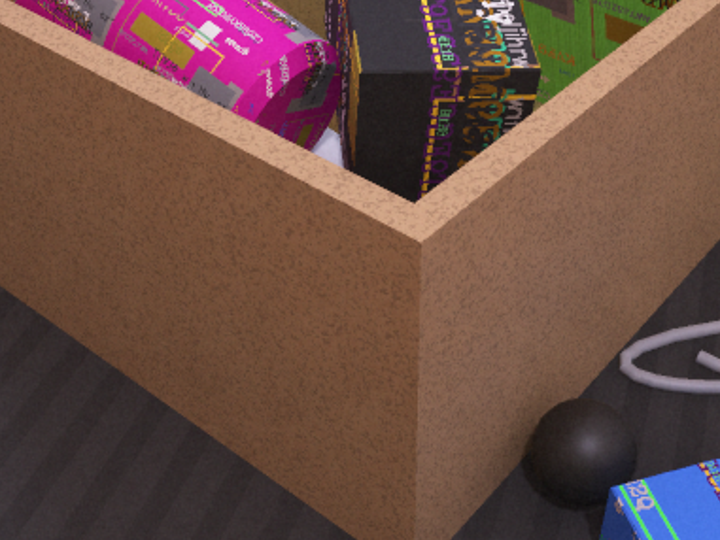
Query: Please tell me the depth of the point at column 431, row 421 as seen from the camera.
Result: Roughly 36.0 cm.
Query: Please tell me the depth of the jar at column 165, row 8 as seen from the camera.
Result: Roughly 40.1 cm.
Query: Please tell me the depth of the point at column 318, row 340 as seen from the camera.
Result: Roughly 36.5 cm.
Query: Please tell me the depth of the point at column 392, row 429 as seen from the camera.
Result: Roughly 36.4 cm.
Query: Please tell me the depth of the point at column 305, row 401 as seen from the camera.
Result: Roughly 39.5 cm.
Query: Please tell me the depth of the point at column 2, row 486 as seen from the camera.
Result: Roughly 45.2 cm.
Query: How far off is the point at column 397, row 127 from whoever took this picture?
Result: Roughly 38.8 cm.
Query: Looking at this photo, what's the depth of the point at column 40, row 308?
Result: Roughly 52.4 cm.
